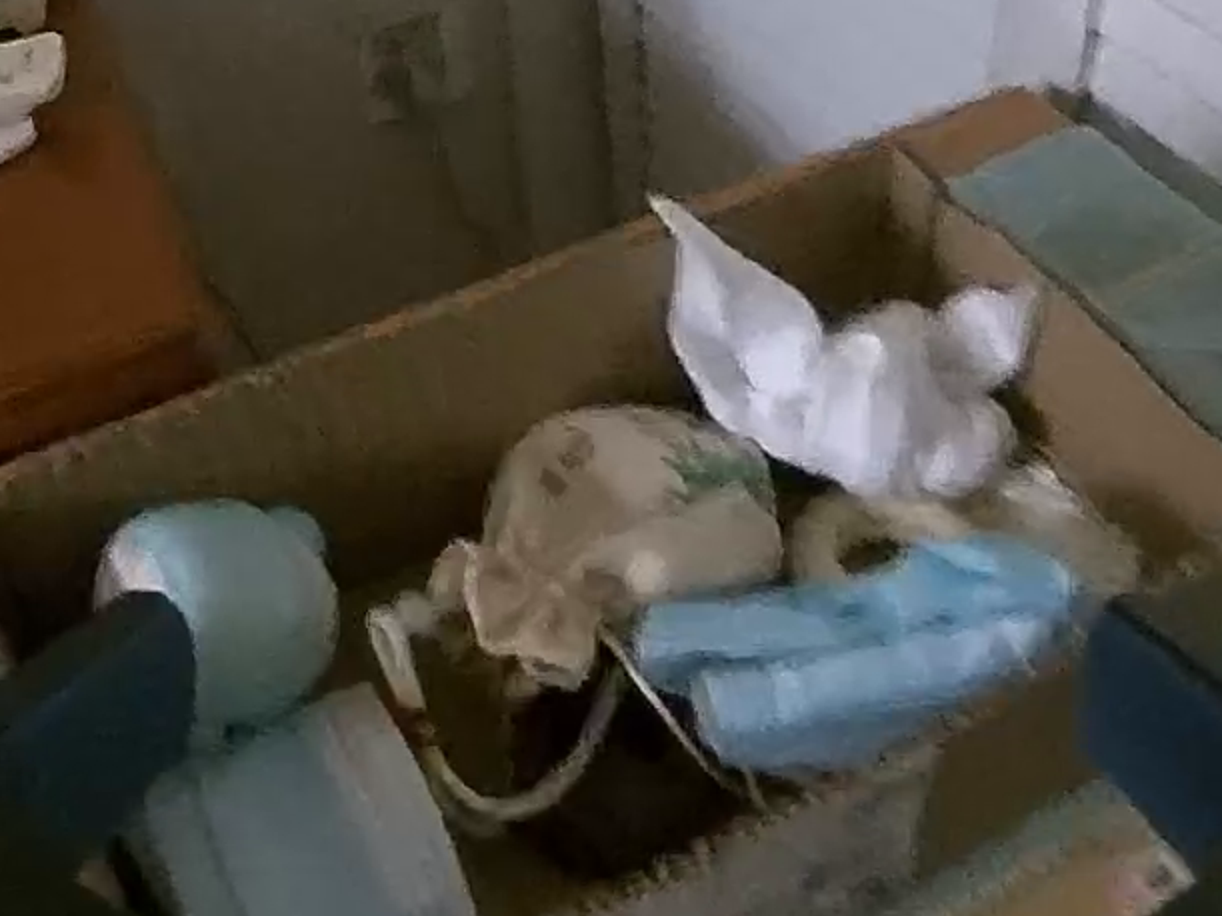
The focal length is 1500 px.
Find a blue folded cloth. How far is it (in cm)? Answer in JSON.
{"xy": [859, 659], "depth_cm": 25.5}
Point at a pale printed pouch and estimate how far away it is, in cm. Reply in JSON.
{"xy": [619, 539], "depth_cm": 29.3}
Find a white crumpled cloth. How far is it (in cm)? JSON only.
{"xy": [839, 367], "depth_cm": 30.6}
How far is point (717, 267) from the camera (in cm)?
30.6
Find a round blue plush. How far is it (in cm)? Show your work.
Location: (229, 599)
Edges: (167, 506), (298, 705)
Size in the image = √((298 - 167)² + (705 - 506)²) = 238 px
Physical size ≈ 4.6 cm
Distance = focal length · physical size / size in the image = 1500 · 4.6 / 238 = 29.0 cm
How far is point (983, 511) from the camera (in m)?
0.32
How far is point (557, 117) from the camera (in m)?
1.04
